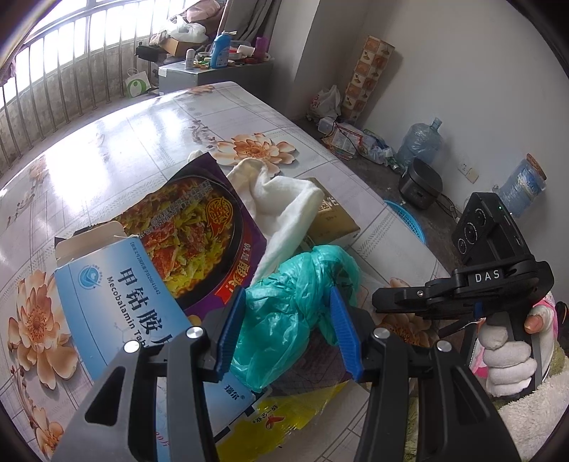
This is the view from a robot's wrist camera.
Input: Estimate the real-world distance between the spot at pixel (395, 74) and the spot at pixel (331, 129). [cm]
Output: 71 centimeters
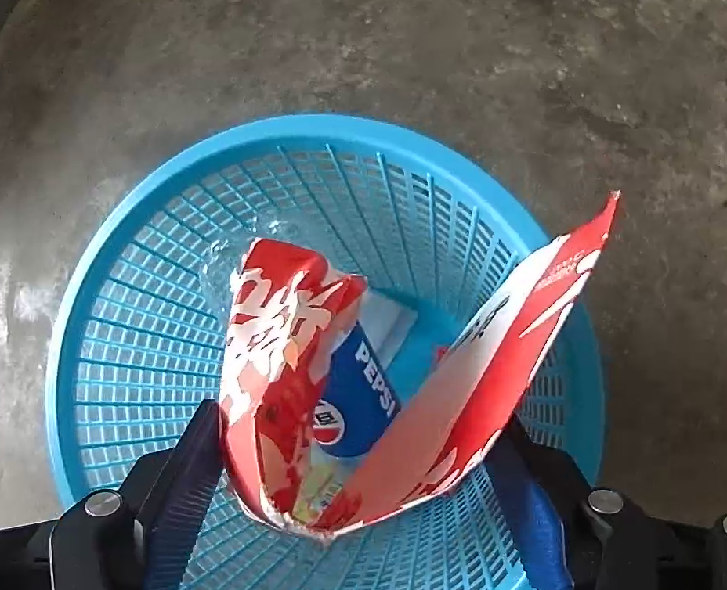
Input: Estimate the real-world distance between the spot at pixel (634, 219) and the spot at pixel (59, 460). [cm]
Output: 46 centimeters
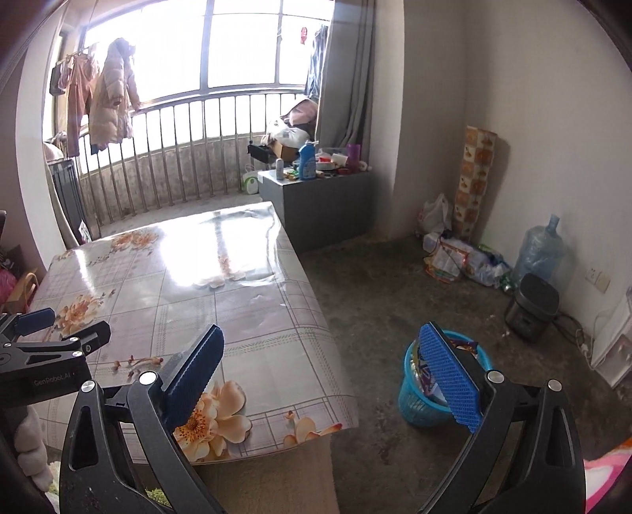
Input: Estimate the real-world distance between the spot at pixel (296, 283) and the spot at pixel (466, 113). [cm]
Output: 166 centimeters
